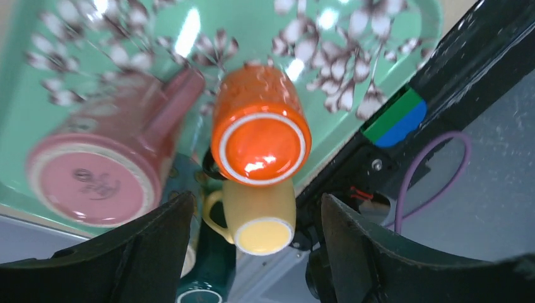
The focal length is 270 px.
<question>If crop_x is updated from the pink mug located at (99, 164)'s center x to the pale mug located at (258, 207)'s center x, does the crop move toward the right or left?</question>
<answer>Right</answer>
<question>Moving the center of a region of interest from the pink mug located at (99, 164) over to the orange mug located at (258, 151), is the horizontal move to the left or right?</question>
<answer>Right</answer>
